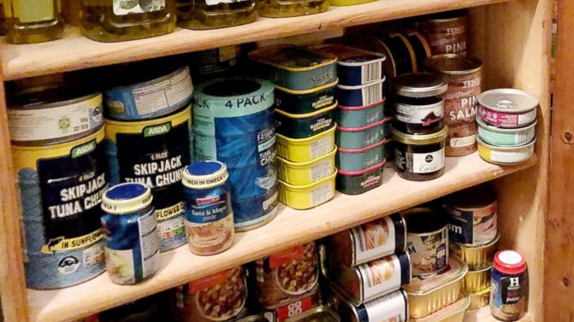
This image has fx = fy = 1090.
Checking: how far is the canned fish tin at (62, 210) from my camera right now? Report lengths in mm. ~1058 millimetres
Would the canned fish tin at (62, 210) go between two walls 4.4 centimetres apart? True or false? false
